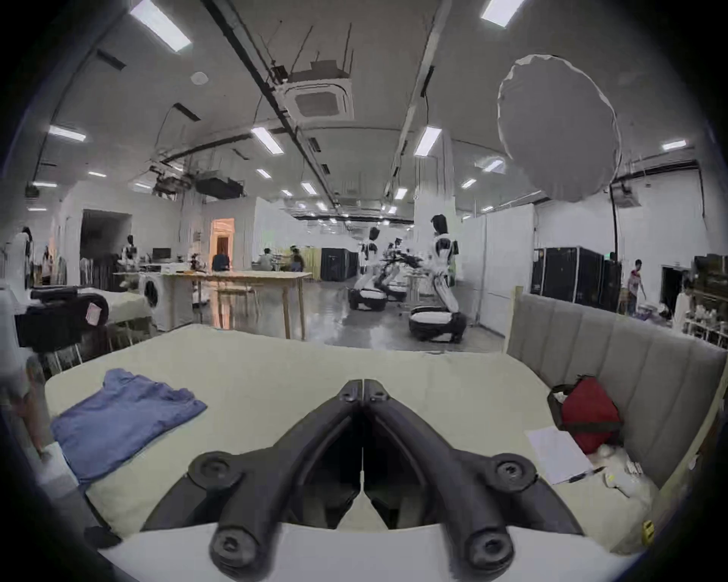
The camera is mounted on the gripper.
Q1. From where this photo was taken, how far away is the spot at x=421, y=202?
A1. around 5.71 meters

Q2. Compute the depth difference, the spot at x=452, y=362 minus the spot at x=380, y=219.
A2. around -7.46 meters

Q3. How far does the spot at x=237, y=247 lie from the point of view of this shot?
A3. around 6.50 meters

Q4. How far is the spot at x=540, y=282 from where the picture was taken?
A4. around 3.42 meters

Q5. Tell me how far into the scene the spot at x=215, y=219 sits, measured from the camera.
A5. around 6.37 meters

